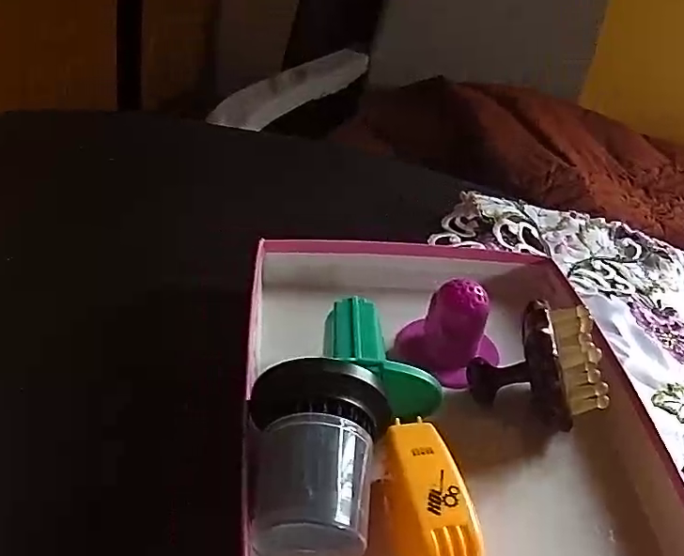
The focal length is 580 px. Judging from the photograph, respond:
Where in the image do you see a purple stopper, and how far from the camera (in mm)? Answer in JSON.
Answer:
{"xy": [449, 334], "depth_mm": 291}

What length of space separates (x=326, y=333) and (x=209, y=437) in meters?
0.074

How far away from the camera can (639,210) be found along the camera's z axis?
0.641 metres

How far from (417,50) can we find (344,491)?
0.949 m

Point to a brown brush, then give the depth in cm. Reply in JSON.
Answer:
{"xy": [562, 362], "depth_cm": 24.9}

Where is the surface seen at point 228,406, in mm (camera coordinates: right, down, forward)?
(-55, 60, 271)

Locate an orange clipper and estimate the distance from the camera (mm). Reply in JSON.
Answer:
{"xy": [432, 522], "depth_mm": 186}

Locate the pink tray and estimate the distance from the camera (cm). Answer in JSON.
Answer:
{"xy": [670, 494], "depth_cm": 21.8}

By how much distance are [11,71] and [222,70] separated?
0.688 meters

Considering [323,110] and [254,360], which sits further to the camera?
[323,110]

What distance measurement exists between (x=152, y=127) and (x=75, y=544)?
48.5cm

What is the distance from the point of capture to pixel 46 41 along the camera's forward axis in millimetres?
879

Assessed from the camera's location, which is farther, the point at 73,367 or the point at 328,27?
the point at 328,27

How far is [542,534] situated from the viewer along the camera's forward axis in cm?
21.8

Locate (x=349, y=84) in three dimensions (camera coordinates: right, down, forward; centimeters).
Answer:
(1.0, -34.7, 98.6)

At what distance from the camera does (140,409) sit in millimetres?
265

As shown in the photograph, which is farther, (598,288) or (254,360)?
(598,288)

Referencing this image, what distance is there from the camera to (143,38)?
3.596 ft

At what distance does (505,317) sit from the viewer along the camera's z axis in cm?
34.6

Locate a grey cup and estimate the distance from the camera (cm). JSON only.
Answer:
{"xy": [315, 471], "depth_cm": 19.1}

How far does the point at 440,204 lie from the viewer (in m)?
0.483

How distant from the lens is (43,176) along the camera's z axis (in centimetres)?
48.5
